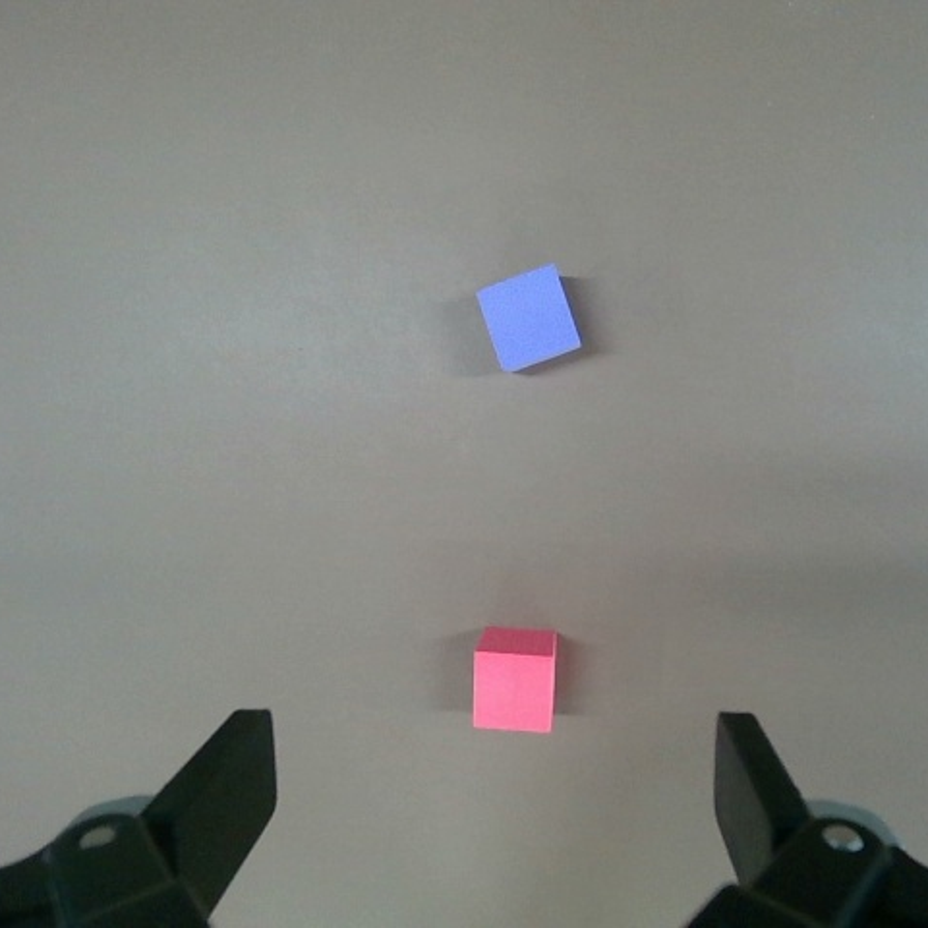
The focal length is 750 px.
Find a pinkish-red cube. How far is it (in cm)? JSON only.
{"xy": [515, 683], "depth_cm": 57.5}
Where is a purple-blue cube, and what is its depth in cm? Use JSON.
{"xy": [526, 318], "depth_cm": 54.0}
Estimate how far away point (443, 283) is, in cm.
59.7
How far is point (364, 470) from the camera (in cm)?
61.9
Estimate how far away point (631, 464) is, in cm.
60.7
